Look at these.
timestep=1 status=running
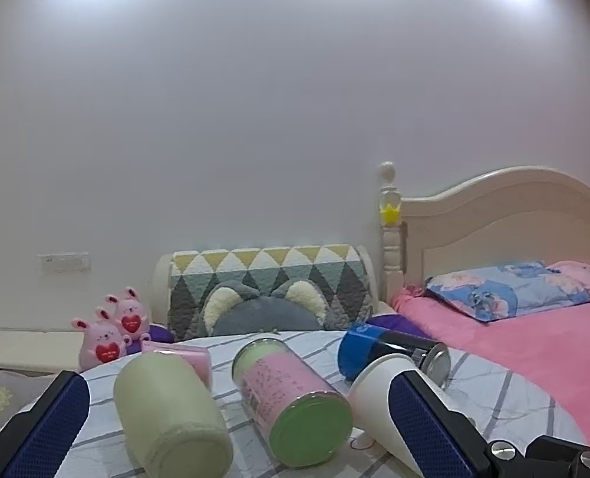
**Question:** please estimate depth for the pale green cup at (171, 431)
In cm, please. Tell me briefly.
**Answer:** Estimated at 18.7 cm.

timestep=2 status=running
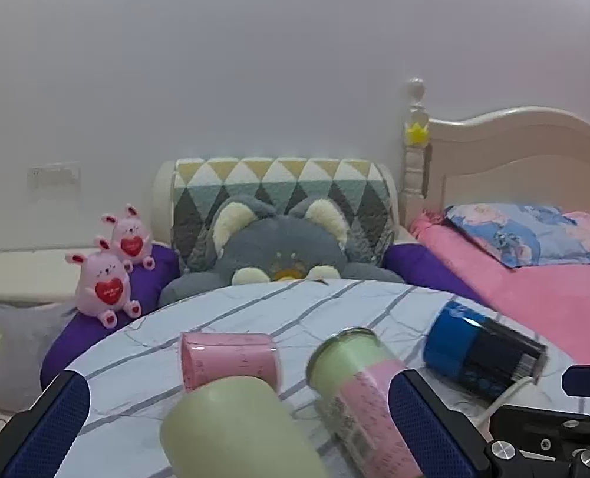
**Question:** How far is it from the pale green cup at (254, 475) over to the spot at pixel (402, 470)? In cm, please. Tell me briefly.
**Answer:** approx 8.0 cm

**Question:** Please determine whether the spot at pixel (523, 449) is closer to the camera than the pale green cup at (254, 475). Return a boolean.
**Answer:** True

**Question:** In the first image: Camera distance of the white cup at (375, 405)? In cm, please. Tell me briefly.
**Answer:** 23.1 cm or so.

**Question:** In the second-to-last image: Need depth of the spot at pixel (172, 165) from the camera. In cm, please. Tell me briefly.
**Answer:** The camera is 128.4 cm from the spot at pixel (172, 165).

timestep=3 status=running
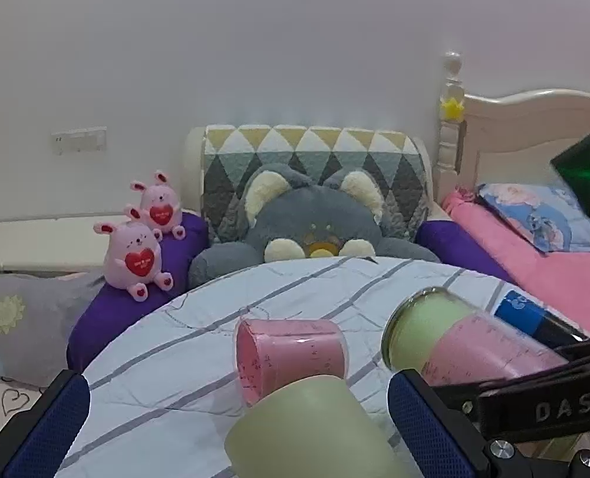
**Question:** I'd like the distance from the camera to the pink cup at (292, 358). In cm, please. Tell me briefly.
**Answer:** 21.3 cm or so.

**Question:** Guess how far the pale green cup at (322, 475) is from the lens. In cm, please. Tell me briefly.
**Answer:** I'd say 12.9 cm.

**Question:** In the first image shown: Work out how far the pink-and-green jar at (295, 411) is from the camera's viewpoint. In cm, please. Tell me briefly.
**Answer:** It's about 22.3 cm away.

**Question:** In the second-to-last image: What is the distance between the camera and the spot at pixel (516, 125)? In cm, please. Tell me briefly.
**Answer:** The camera is 120.0 cm from the spot at pixel (516, 125).

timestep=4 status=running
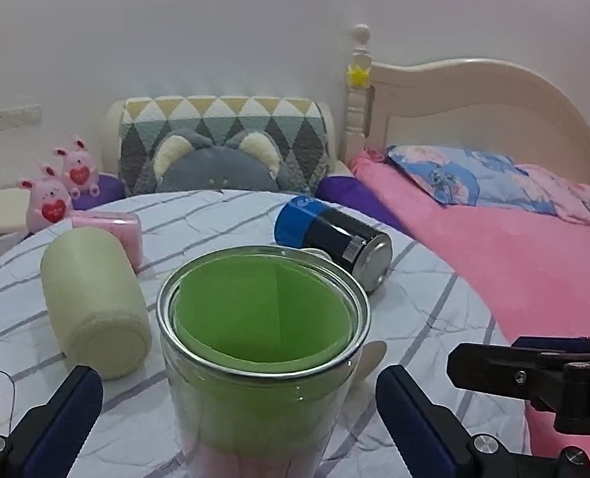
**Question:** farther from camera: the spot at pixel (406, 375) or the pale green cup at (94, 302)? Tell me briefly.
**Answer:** I'd go with the pale green cup at (94, 302).

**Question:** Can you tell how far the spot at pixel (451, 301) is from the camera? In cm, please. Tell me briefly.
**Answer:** About 33.9 cm.

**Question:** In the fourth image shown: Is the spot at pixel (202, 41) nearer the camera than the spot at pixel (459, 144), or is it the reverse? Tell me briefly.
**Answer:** I'd say the spot at pixel (202, 41).

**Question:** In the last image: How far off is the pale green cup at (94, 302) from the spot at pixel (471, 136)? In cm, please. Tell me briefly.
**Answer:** approx 154.8 cm

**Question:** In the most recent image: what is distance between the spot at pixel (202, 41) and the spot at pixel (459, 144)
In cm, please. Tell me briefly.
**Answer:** Around 106.6 cm.

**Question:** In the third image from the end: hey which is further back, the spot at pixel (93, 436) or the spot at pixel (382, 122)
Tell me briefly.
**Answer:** It's the spot at pixel (382, 122).

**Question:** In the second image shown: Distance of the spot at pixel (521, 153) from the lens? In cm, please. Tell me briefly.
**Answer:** Looks like 124.2 cm.

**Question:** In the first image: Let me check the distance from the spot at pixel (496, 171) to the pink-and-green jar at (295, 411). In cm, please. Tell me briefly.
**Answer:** Somewhere around 151.5 cm.

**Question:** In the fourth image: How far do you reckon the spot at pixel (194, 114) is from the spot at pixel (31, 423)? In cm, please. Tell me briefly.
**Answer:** Somewhere around 111.2 cm.

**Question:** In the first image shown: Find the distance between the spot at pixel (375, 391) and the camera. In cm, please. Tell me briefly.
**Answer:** 23.7 cm from the camera.

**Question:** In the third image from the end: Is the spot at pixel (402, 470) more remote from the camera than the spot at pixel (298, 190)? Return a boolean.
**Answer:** False

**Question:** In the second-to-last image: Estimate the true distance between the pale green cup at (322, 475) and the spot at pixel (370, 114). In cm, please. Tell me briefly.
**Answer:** Roughly 114.4 cm in a straight line.

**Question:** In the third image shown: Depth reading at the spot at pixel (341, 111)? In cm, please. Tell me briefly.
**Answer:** About 112.2 cm from the camera.

